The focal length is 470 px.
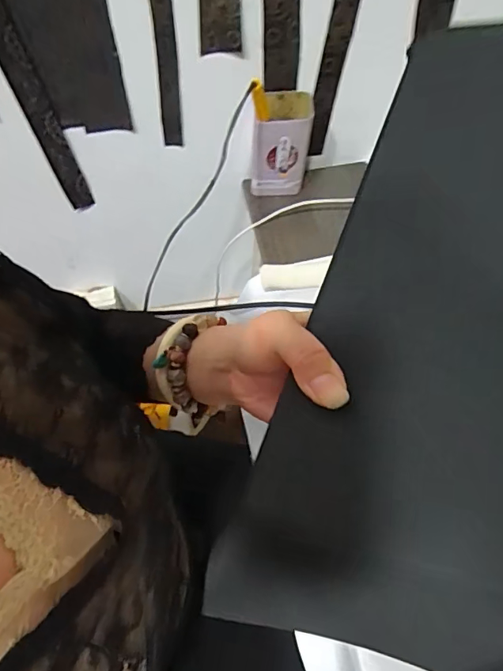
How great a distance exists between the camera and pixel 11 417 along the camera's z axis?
0.776ft

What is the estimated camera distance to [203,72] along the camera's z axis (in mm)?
597

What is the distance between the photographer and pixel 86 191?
27.29 inches

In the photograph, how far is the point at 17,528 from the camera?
0.218 metres

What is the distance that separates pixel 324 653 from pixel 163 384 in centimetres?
31.5

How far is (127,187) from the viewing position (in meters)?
0.722

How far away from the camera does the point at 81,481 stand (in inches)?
10.49

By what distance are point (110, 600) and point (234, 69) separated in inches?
23.13

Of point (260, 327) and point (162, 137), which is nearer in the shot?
point (260, 327)

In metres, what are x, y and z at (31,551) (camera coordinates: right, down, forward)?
(-0.113, 0.111, 0.220)

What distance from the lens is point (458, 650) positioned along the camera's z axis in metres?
0.186

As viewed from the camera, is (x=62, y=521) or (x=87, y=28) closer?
(x=62, y=521)

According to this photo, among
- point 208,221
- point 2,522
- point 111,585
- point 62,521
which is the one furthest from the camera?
point 208,221

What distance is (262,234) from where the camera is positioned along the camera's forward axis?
0.672m

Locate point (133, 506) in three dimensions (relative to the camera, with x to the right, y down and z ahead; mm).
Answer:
(-80, 115, 298)

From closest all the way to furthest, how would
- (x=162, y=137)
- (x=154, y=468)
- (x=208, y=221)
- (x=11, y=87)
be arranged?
(x=154, y=468) → (x=11, y=87) → (x=162, y=137) → (x=208, y=221)

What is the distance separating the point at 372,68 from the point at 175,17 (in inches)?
10.06

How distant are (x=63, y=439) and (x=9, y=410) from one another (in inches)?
1.59

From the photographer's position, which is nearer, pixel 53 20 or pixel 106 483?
pixel 106 483

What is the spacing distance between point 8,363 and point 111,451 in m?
0.089

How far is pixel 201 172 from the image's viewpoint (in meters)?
0.697

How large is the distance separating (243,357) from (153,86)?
0.464 m

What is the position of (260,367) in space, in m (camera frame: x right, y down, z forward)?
(0.005, 0.020, 0.281)
